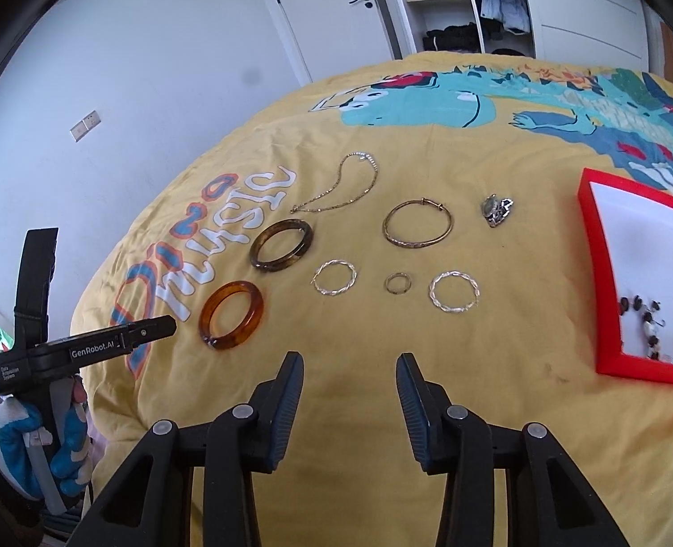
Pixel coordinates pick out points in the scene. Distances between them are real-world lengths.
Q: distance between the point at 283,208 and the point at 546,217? 12.4 in
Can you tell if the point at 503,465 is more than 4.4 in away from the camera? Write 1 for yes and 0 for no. 0
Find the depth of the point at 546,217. 8.3 in
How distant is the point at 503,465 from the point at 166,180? 68.0 in
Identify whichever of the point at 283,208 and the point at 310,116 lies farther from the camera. The point at 310,116
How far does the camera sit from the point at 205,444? 2.5 in
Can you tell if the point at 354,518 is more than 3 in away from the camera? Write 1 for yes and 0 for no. 1
